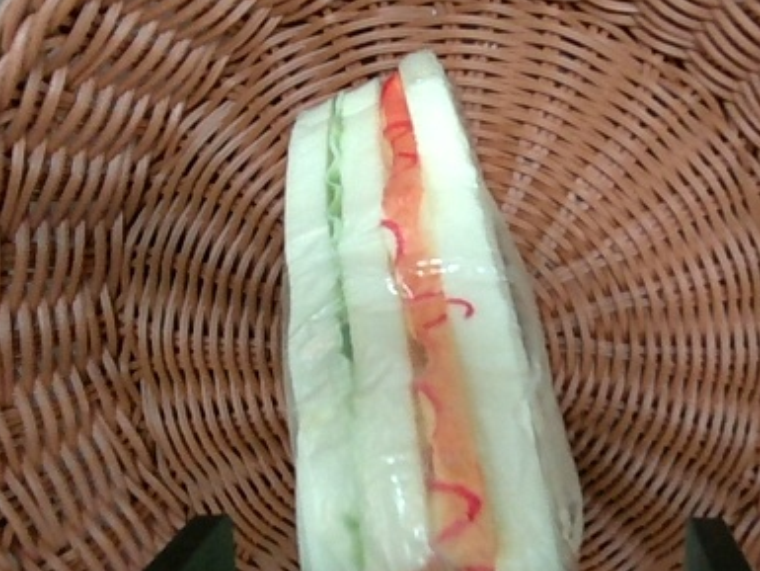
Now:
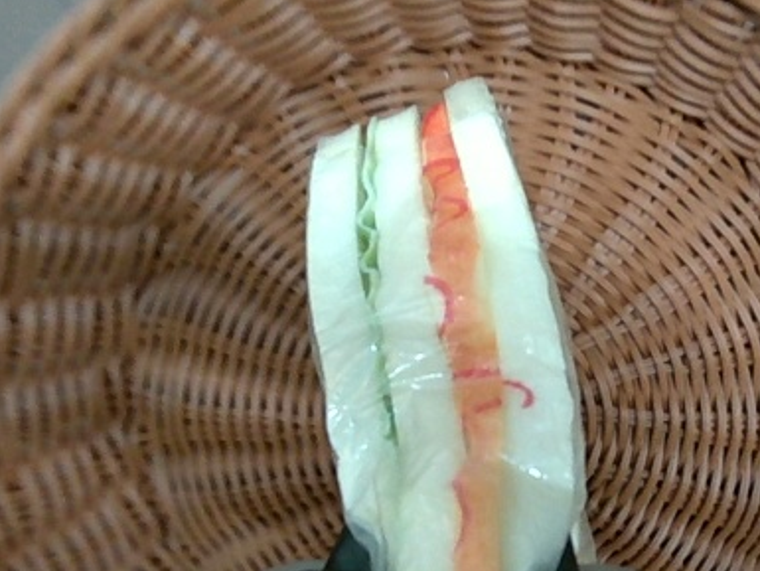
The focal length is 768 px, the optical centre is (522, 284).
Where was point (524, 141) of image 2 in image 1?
[508, 77]
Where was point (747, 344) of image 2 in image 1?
[722, 281]
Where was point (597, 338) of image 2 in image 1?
[576, 271]
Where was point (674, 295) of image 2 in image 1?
[652, 230]
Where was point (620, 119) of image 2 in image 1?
[603, 59]
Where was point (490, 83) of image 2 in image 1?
[476, 21]
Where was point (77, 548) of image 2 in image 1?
[69, 469]
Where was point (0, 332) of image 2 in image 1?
out of view
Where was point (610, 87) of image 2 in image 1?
[594, 27]
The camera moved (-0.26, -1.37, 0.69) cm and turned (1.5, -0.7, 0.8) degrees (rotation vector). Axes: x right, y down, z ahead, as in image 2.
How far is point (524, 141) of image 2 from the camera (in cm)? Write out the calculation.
Match in image 1: (508, 77)
Lens distortion: small
Without the rotation = (508, 77) rotated by (-1.5, 0.7, -0.8) degrees = (515, 99)
Shift in y = 99 - 141 = -42 px
Pixels from centre = 99 - 284 = -185 px
Depth = (focal length × move down - pixels from centre × move ahead) / shift = (768 × (-1.37) - (-185) × 0.69) / (-42) = (-1052.16 - (-127.65)) / (-42) = -924.51 / (-42) = 22.0 cm
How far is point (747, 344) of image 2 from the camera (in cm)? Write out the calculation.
Match in image 1: (722, 281)
Lens distortion: small
Without the rotation = (722, 281) rotated by (-1.5, 0.7, -0.8) degrees = (732, 298)
Shift in y = 298 - 344 = -46 px
Pixels from centre = 298 - 284 = 14 px
Depth = (focal length × move down - pixels from centre × move ahead) / shift = (768 × (-1.37) - 14 × 0.69) / (-46) = (-1052.16 - 9.66) / (-46) = -1061.82 / (-46) = 23.1 cm
